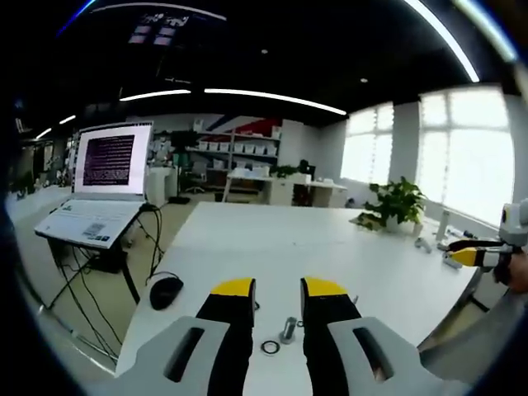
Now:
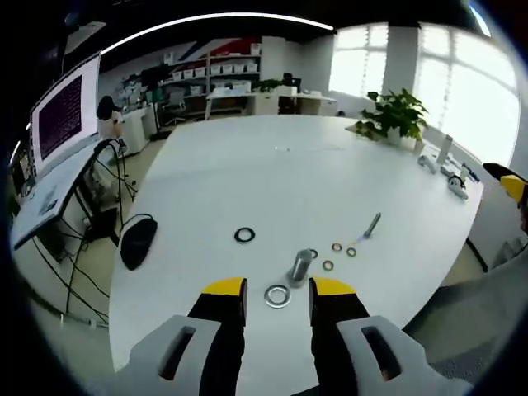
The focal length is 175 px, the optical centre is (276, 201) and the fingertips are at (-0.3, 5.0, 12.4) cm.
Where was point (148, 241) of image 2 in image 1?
[173, 294]
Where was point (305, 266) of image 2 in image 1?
[292, 327]
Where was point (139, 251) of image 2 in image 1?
[165, 299]
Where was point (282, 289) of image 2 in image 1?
[274, 344]
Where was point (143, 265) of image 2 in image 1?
[166, 309]
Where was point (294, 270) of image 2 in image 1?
[285, 331]
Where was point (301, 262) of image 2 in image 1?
[290, 325]
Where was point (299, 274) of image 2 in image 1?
[288, 334]
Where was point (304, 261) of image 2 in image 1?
[291, 324]
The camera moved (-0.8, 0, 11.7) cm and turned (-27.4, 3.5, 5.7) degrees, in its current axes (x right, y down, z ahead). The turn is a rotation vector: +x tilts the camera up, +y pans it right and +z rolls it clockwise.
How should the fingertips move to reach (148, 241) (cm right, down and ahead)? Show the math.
Match in image 1: (173, 294)
Lens distortion: too large to triangulate
Estimated depth: about 25.1 cm
Right of the camera: about -23.5 cm
Down from the camera: about 7.4 cm
Offset = (right, down, depth) - fingertips = (-23.5, 7.4, 25.1) - (-0.3, 5.0, 12.4) = (-23.2, 2.4, 12.7) cm
Between the fingers? no
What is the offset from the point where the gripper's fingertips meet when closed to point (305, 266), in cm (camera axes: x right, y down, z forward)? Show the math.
Match in image 1: (292, 327)
Lens distortion: too large to triangulate
Estimated depth: about 20.0 cm
Right of the camera: about 3.6 cm
Down from the camera: about 7.9 cm
Offset = (right, down, depth) - fingertips = (3.6, 7.9, 20.0) - (-0.3, 5.0, 12.4) = (3.9, 2.9, 7.6) cm
Between the fingers? no
